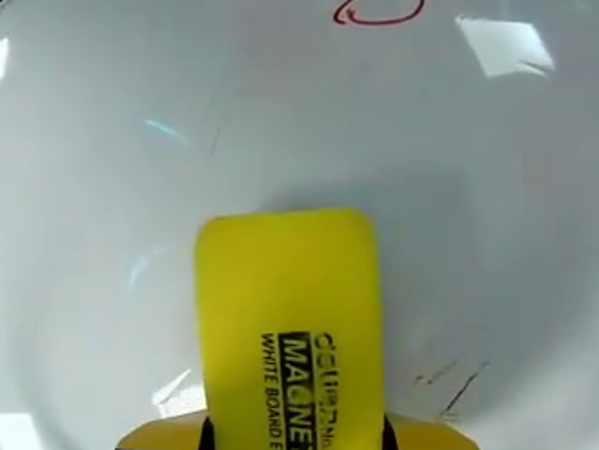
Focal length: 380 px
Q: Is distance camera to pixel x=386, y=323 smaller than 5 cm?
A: no
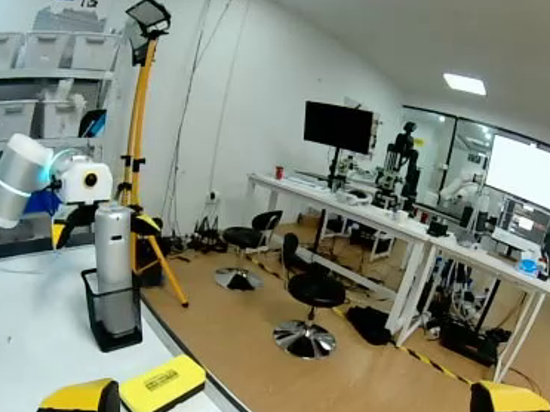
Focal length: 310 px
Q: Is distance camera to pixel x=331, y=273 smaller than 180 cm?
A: no
